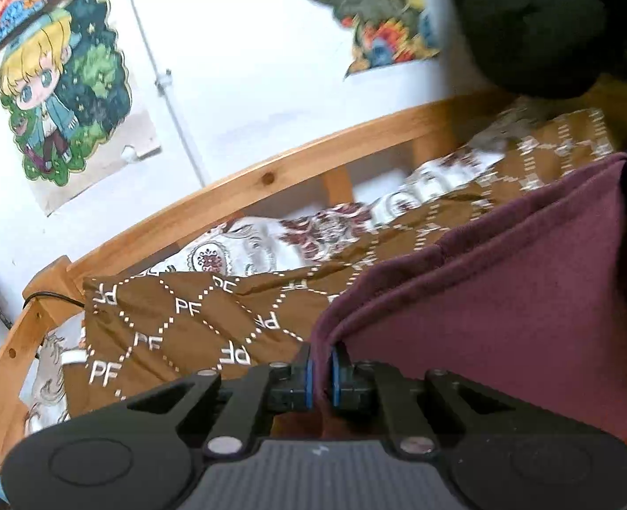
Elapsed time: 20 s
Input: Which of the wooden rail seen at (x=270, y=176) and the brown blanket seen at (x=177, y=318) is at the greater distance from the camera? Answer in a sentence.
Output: The wooden rail is the more distant one.
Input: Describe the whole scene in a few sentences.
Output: A gripper's black jaws are at the bottom of the view, with a maroon cloth raised in front of them. Behind it, a brown cloth with white letters and a white patterned cloth hang by a wooden rail. Colorful cutout pictures, including a blond cartoon character, are on the white wall.
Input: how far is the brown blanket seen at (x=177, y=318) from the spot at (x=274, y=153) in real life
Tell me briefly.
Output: 34.3 centimeters or so.
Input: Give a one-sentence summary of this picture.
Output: A black gripper is in front of a maroon cloth, with a brown patterned cloth draped over a wooden rail behind it.
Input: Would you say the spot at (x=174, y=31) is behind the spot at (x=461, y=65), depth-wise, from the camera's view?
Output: No.
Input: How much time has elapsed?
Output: 20 seconds
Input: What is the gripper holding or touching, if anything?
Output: It is gripping the edge of a maroon cloth.
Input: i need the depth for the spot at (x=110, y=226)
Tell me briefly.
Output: Roughly 50.1 centimeters.
